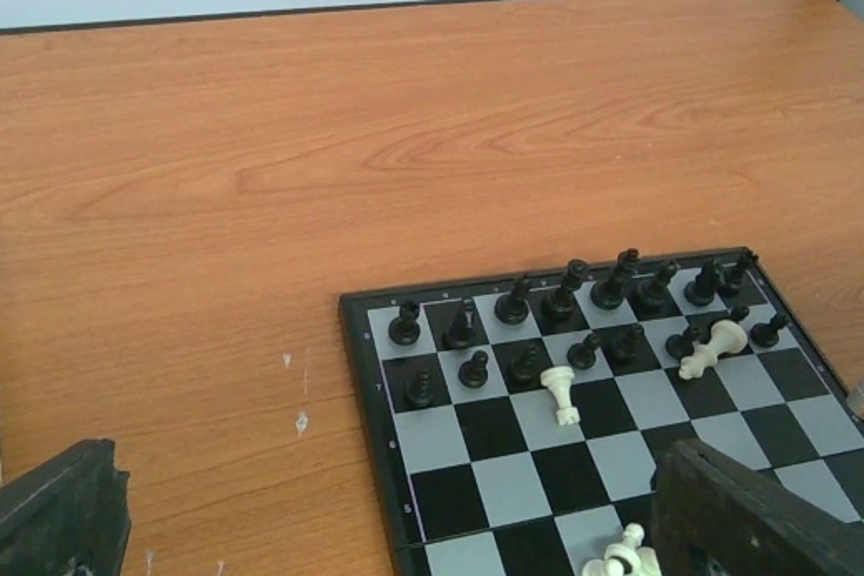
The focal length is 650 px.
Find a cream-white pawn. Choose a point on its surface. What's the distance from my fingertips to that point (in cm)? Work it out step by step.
Where the fingertips would meet: pixel (391, 484), depth ≈ 9.5 cm
Cream-white pawn: pixel (726, 335), depth ≈ 37.0 cm
Forward = object depth - fingertip depth = 37.0 - 9.5 = 27.5 cm
Right of the fingertips ≈ 19.5 cm
Down from the fingertips ≈ 1.6 cm
Straight-line distance = √(forward² + right² + down²) = √(27.5² + 19.5² + 1.6²) = 33.7 cm
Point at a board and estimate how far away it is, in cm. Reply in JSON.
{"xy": [500, 498], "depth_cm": 31.2}
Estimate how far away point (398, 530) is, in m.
0.298
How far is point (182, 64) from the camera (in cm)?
52.1
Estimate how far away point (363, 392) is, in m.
0.341
